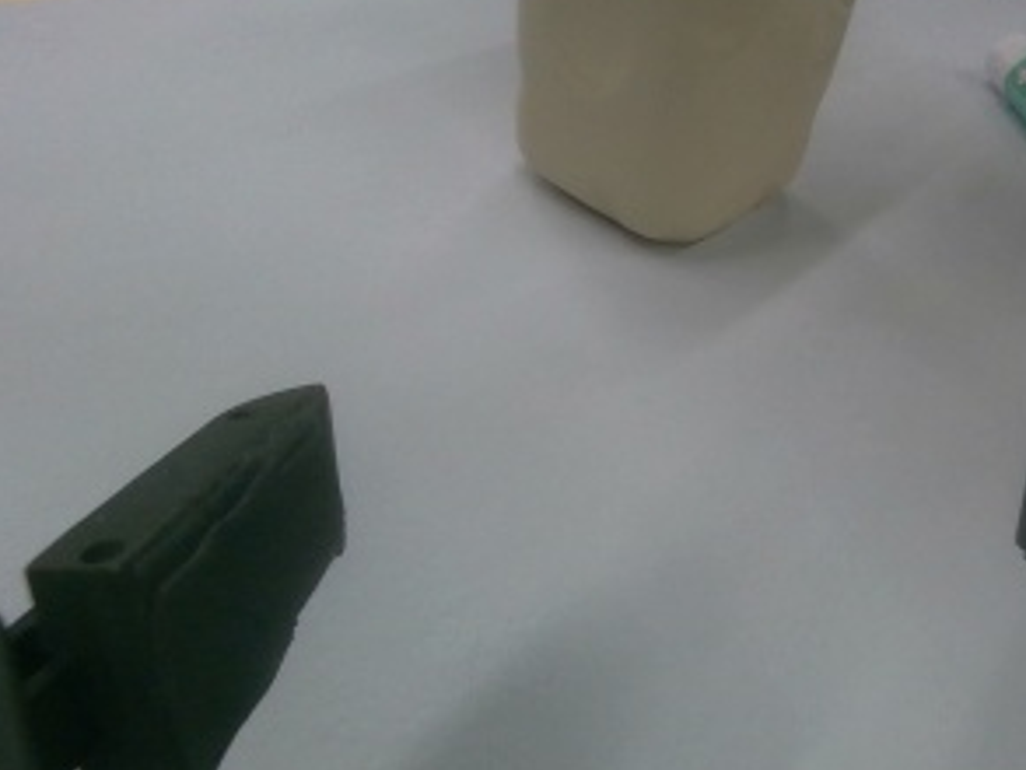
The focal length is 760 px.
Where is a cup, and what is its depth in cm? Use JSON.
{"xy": [677, 68], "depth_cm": 19.6}
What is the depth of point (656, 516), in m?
0.173
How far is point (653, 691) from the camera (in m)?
0.145
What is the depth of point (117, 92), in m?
0.275
